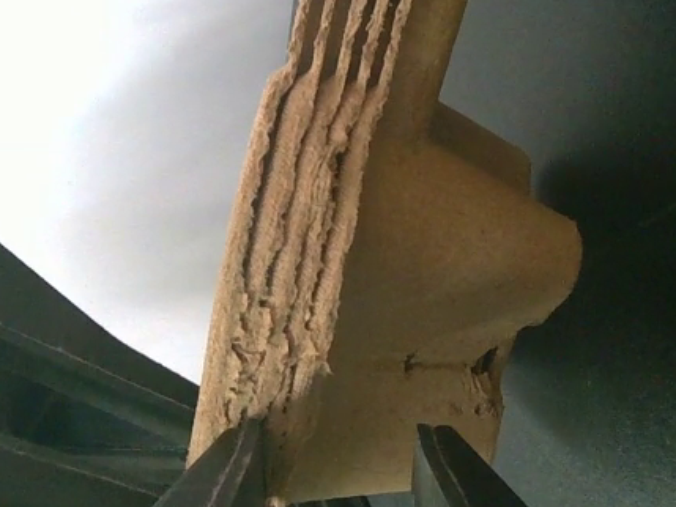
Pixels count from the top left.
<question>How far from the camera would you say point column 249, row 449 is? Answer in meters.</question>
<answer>About 0.085 meters.</answer>
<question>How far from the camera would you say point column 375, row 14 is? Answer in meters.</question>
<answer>About 0.083 meters.</answer>
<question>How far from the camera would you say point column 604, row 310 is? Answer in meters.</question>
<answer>About 0.125 meters.</answer>
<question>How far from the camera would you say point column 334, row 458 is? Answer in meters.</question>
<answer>About 0.104 meters.</answer>
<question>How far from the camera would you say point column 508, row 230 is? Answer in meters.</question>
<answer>About 0.098 meters.</answer>
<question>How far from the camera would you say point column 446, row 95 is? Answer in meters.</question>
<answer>About 0.207 meters.</answer>
